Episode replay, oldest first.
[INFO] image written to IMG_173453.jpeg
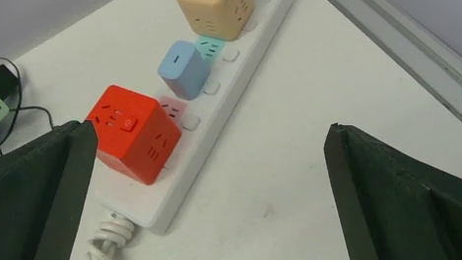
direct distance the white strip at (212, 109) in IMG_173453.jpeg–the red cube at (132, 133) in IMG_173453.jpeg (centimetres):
9.2
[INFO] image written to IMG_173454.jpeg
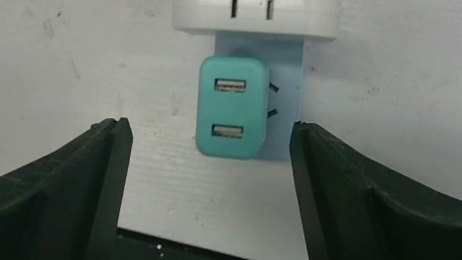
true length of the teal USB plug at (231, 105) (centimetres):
4.0
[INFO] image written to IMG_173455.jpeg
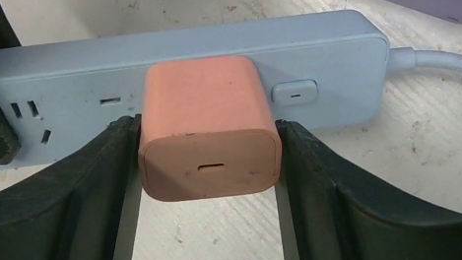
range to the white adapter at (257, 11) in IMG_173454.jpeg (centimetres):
15.2
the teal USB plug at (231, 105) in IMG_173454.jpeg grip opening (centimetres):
2.8
